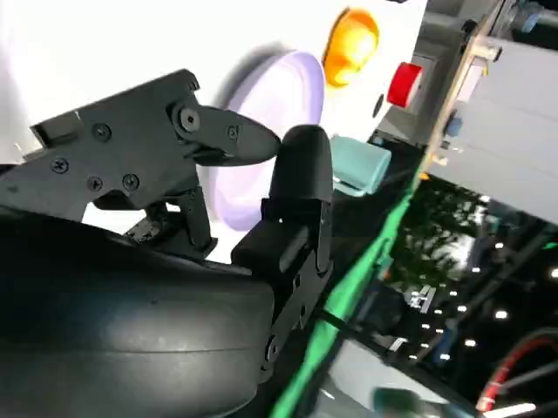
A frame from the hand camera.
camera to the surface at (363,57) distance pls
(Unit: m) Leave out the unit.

0.42

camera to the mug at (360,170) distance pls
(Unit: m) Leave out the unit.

0.55

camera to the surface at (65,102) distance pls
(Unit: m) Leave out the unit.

0.18

